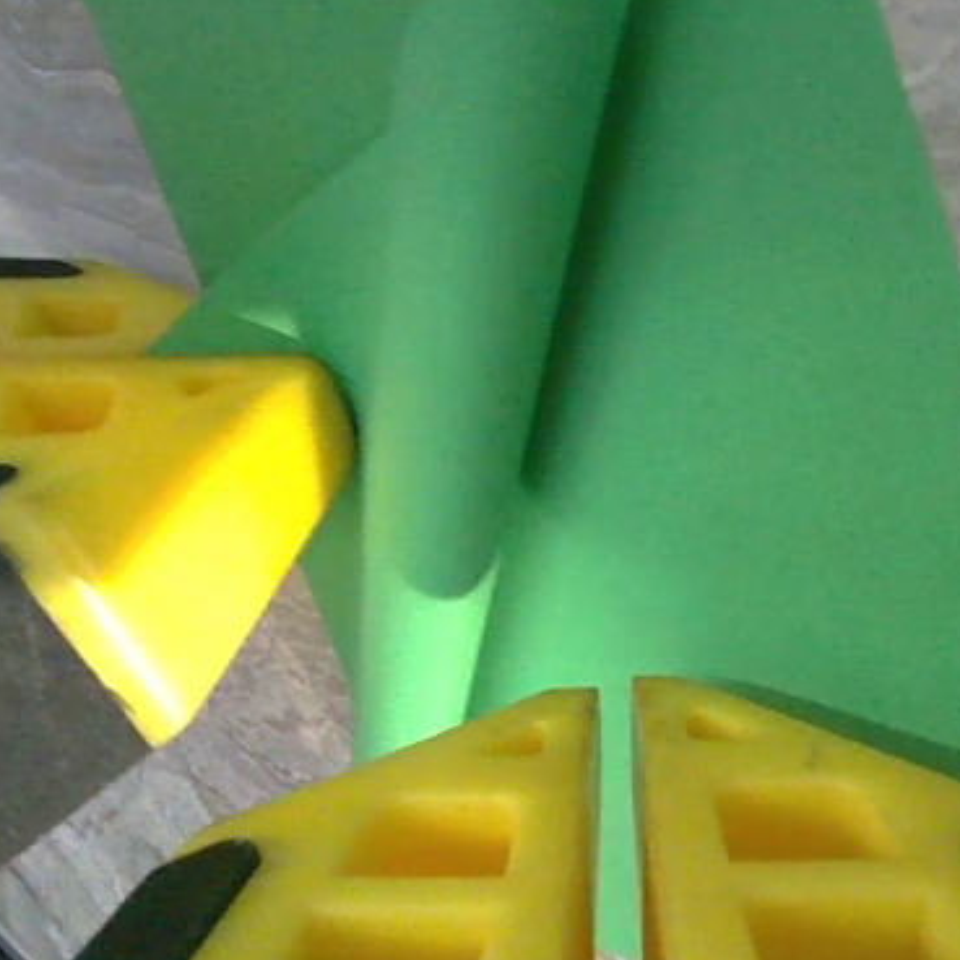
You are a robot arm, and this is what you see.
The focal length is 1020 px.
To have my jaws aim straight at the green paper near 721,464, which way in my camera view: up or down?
Up
